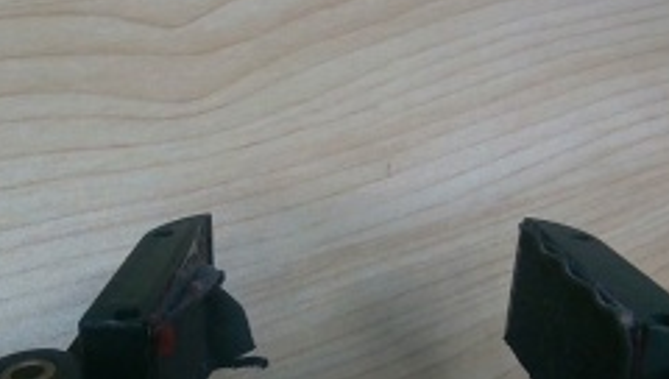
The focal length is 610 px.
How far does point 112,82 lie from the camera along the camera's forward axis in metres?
0.148

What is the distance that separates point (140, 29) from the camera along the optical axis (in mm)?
158

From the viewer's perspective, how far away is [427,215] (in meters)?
0.141

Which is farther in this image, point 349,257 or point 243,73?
point 243,73

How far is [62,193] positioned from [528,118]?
4.53 inches

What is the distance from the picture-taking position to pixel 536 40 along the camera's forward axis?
0.581ft

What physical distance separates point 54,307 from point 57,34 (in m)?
0.074

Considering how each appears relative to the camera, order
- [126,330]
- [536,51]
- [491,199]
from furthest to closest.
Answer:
[536,51] > [491,199] > [126,330]

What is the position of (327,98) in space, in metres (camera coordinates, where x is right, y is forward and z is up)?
(-0.002, 0.155, 0.022)

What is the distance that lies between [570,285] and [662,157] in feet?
0.310

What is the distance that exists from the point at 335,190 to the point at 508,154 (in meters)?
0.046

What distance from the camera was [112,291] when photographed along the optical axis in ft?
0.248

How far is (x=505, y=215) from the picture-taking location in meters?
0.144

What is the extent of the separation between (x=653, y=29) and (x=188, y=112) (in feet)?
0.454

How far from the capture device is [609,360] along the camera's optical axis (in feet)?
0.245

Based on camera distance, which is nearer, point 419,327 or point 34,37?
point 419,327

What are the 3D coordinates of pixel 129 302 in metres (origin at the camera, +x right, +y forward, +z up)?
(-0.025, 0.073, -0.014)

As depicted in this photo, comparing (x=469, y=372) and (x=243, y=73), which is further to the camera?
(x=243, y=73)

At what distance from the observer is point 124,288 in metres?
0.076

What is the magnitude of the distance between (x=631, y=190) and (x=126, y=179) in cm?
12.1

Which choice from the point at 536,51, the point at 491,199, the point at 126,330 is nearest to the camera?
the point at 126,330

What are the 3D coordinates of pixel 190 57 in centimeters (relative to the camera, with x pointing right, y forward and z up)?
(-3.7, 15.6, 3.3)

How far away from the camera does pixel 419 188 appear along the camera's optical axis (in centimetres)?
14.4
